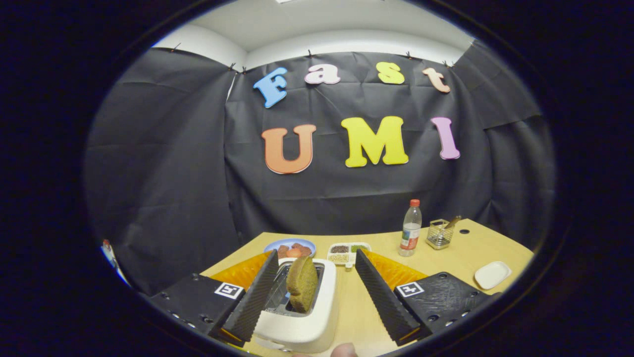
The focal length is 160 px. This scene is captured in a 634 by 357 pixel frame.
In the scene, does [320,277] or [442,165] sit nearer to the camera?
[320,277]

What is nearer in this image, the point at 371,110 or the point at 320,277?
the point at 320,277

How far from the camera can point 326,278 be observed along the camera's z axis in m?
0.207

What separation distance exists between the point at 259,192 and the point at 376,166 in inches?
26.67

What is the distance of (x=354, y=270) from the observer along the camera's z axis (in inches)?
16.89

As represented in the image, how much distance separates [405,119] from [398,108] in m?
0.090

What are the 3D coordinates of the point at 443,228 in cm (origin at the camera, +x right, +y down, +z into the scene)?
(45.5, 20.4, 43.7)

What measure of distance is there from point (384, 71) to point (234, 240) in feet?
5.322

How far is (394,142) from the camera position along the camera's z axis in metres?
0.819

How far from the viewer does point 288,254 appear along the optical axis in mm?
529

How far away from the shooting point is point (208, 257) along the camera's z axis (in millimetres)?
604

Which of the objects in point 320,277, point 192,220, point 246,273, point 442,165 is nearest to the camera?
point 246,273

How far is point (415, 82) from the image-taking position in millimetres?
737

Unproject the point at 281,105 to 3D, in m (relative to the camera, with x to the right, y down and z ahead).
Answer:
(-0.253, -0.535, 0.865)

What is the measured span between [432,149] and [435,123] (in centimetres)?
21.5

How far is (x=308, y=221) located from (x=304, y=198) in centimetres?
15.2

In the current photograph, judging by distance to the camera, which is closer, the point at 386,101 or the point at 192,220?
the point at 192,220

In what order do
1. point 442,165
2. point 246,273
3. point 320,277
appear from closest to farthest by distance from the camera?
point 246,273, point 320,277, point 442,165

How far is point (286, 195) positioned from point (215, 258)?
0.624 metres

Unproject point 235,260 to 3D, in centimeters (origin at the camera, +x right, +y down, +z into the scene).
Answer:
(-34.2, 35.7, 48.4)

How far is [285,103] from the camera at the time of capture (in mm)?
862

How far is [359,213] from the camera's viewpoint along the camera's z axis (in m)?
0.852

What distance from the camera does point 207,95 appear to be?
627 mm
